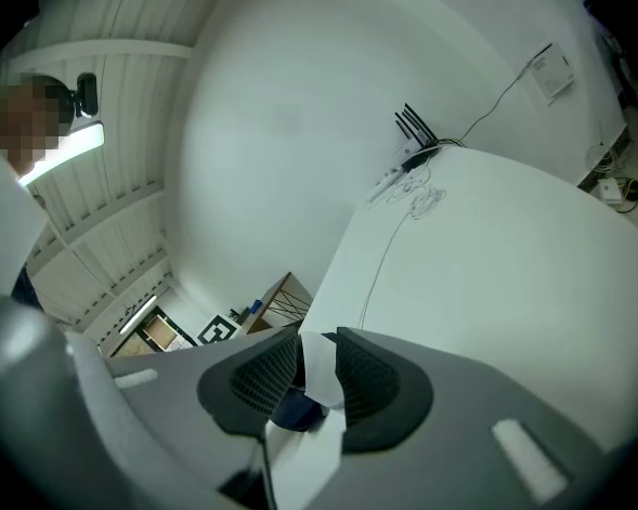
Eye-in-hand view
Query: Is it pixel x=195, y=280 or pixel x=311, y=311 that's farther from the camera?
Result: pixel x=195, y=280
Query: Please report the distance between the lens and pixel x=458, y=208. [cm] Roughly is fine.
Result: roughly 24 centimetres
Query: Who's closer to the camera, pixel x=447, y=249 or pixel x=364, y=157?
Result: pixel x=447, y=249
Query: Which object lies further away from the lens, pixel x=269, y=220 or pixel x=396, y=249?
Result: pixel x=269, y=220
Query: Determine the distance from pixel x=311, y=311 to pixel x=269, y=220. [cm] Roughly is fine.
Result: roughly 102 centimetres
